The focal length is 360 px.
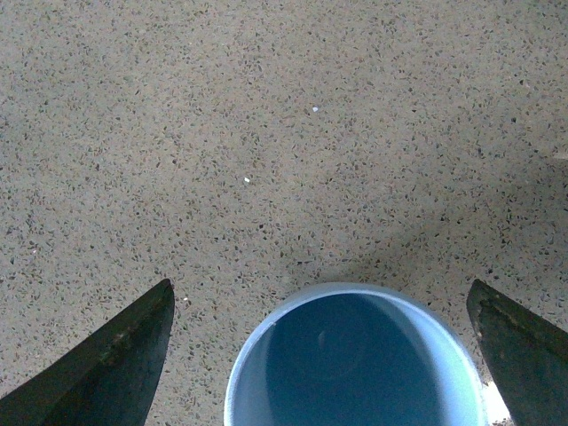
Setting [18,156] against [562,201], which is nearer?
[562,201]

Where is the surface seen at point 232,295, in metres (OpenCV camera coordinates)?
(-0.030, 0.046, 0.213)

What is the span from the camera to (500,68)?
0.22 meters

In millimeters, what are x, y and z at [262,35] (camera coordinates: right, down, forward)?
(-14, -121, 233)

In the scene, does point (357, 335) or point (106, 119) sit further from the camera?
point (106, 119)

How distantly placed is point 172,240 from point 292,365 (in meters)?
0.10

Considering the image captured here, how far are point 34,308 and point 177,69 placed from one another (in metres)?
0.18

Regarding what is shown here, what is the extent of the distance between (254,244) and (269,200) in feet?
0.09

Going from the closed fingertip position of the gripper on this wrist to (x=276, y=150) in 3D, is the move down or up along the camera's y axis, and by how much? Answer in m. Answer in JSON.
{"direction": "up", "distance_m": 0.064}

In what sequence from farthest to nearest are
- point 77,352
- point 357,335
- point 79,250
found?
point 79,250
point 357,335
point 77,352

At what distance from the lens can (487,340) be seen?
9.2 centimetres

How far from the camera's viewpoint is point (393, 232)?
212 millimetres

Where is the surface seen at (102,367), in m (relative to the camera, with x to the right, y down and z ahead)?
(-0.035, 0.029, 0.067)

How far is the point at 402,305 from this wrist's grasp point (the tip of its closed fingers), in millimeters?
35

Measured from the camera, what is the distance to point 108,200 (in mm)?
224

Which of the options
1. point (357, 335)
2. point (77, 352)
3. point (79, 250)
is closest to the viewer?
point (77, 352)

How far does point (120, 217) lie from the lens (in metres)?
0.22

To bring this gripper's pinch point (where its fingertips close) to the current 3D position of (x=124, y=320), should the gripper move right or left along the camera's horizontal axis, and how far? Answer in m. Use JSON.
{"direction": "left", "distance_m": 0.045}

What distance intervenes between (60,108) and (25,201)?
6.5cm

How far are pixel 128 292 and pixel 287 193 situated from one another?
11.5 cm

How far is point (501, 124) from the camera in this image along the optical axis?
0.22m

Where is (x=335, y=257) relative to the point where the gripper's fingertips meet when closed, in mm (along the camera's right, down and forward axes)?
(22, 2, 111)

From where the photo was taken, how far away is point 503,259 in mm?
207

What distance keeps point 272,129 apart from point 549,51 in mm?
182

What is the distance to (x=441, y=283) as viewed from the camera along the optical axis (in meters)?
0.21

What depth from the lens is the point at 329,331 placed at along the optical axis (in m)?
0.20
